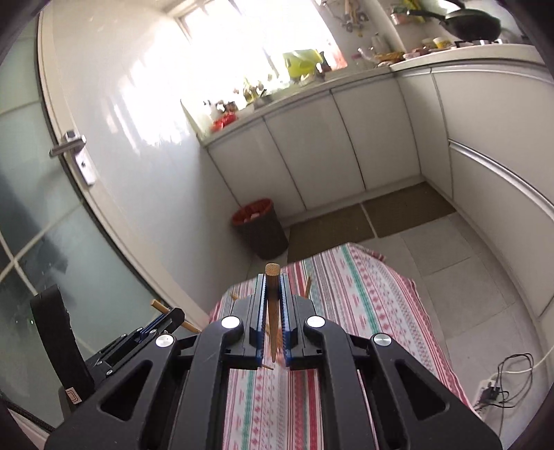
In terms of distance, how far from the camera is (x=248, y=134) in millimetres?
1124

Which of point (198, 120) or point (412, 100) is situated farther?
point (198, 120)

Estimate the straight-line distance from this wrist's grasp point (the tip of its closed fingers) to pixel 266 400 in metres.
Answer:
0.415

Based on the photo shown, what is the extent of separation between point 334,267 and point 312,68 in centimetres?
131.5

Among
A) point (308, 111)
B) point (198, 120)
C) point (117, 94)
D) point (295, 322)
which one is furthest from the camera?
point (198, 120)

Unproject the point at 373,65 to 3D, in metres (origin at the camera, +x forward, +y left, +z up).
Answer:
(0.997, -0.674, 1.096)

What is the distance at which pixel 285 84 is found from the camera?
1410 mm

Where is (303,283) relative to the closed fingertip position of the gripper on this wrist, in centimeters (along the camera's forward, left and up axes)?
(48.8, -8.8, -12.6)

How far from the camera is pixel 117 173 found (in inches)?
22.92

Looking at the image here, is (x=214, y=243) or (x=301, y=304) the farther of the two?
(x=214, y=243)

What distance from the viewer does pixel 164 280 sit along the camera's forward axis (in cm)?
56.2

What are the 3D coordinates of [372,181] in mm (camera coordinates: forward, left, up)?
(1185, -603, 287)

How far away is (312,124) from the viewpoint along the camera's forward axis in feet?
3.429

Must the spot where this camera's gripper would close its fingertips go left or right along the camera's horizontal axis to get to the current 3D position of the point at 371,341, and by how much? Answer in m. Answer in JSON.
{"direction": "right", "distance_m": 0.036}

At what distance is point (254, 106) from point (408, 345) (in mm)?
1481

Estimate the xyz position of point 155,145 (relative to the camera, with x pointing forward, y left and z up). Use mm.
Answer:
(797, 529, 374)

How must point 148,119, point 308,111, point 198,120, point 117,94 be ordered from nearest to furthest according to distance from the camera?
point 117,94, point 148,119, point 308,111, point 198,120

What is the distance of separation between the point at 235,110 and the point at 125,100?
105.9cm

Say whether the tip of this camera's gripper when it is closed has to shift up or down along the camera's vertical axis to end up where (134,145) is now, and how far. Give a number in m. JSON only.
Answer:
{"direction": "up", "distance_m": 0.371}

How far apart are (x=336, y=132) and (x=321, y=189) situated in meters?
0.365

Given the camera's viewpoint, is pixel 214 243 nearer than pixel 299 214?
Yes

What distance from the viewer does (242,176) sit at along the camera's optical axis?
4.193ft

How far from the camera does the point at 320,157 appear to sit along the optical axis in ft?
3.766

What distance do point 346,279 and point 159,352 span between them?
566 millimetres

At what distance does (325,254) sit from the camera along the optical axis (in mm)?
665

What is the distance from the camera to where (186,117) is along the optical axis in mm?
1073

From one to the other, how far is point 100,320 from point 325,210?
1290 mm
